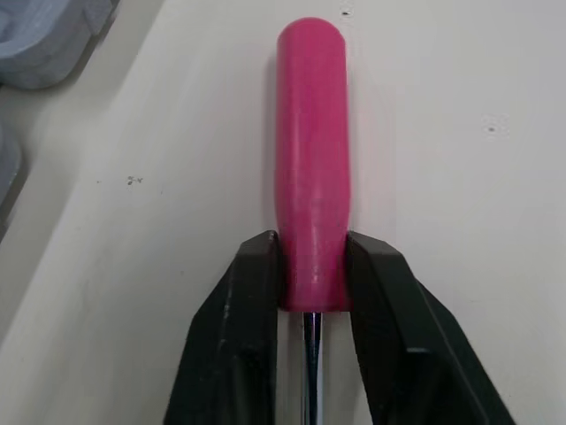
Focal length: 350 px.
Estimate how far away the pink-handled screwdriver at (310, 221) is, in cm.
9.6
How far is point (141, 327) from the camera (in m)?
0.093
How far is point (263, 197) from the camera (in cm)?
10.5
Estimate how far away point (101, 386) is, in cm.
8.9
